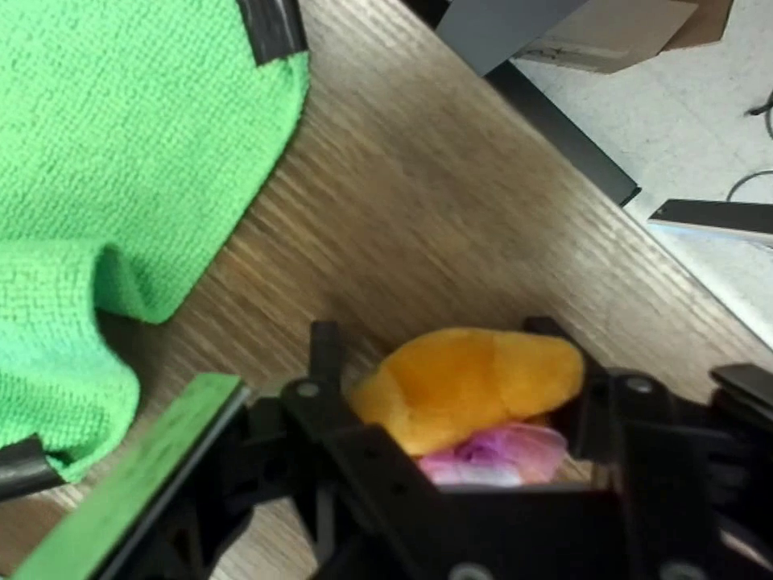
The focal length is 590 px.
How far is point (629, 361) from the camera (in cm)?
17.3
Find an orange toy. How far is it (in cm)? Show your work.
Position in the image: (469, 379)
Opposite edges: (447, 329), (483, 428)
Apparent span = √((483 - 447)² + (428 - 329)²) = 105 px
Real span ≈ 2.5 cm
Distance = focal length × real span / apparent span = 590 × 2.5 / 105 = 14.0 cm
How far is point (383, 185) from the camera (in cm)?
16.6
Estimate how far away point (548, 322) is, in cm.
16.2
